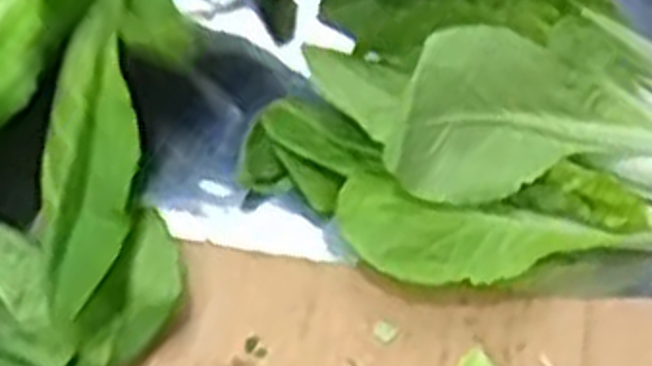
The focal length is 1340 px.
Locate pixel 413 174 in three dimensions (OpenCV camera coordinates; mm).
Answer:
(33, -3, 508)

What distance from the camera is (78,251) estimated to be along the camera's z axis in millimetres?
504

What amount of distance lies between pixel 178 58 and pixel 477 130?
0.12m

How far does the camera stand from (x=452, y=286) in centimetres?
51.2

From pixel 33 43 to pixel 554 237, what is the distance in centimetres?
21.3

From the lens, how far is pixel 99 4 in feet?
1.72

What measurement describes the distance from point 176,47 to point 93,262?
0.310ft

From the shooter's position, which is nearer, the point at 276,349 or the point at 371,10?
the point at 276,349

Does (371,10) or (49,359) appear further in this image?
(371,10)

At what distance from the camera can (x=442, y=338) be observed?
1.690ft

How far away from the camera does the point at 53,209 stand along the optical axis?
507 mm

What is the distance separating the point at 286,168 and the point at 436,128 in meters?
0.07

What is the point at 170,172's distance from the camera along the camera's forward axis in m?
0.57

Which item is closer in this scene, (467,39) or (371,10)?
(467,39)

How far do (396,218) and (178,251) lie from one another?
8.5cm

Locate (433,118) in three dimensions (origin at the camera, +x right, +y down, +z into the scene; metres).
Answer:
(0.041, -0.025, 0.510)

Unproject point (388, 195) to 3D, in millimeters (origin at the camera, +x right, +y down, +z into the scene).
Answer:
(24, 5, 512)

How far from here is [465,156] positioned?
0.52m

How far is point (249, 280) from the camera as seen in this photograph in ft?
1.73

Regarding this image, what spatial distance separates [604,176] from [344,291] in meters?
0.11

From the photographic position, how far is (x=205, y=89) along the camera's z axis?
60.0cm
